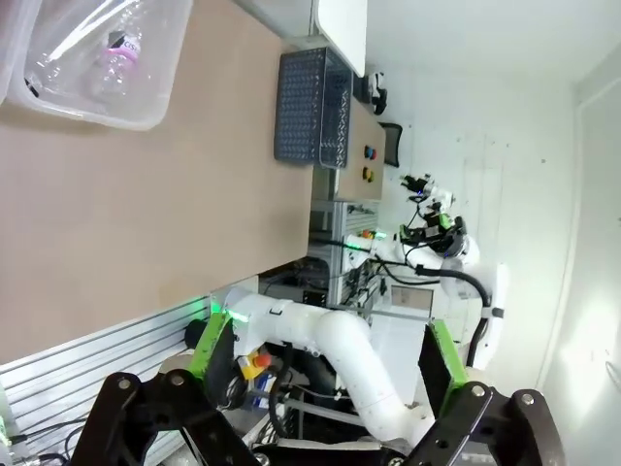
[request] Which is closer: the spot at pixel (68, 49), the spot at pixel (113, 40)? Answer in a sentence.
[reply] Between the spot at pixel (113, 40) and the spot at pixel (68, 49), the nearer to the camera turns out to be the spot at pixel (68, 49).
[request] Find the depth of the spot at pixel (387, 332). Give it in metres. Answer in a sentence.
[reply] The spot at pixel (387, 332) lies at roughly 2.033 m from the camera.
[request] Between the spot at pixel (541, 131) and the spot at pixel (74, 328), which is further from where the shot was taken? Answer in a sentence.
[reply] Comparing how far the spot at pixel (74, 328) and the spot at pixel (541, 131) are from the camera, the farther is the spot at pixel (541, 131).
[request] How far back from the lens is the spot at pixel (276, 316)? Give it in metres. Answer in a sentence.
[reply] The depth at the spot at pixel (276, 316) is 0.904 m.
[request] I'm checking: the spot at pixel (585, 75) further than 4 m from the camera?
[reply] no
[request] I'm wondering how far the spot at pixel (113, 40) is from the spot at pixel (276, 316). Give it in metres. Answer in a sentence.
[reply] The Euclidean distance from the spot at pixel (276, 316) to the spot at pixel (113, 40) measures 0.733 m.
